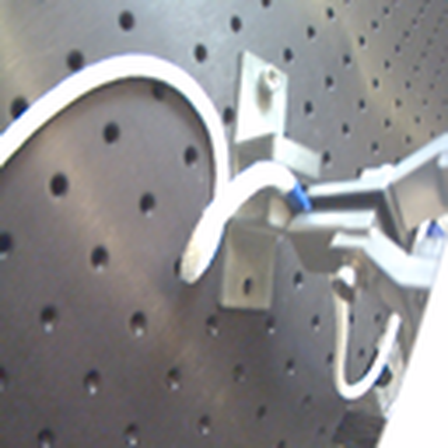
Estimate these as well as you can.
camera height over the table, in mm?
131 mm
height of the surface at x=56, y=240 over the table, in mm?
0 mm
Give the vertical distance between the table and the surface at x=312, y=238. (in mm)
46 mm
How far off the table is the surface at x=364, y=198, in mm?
63 mm
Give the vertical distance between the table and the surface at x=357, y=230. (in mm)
67 mm
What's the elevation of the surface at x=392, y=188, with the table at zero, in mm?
73 mm
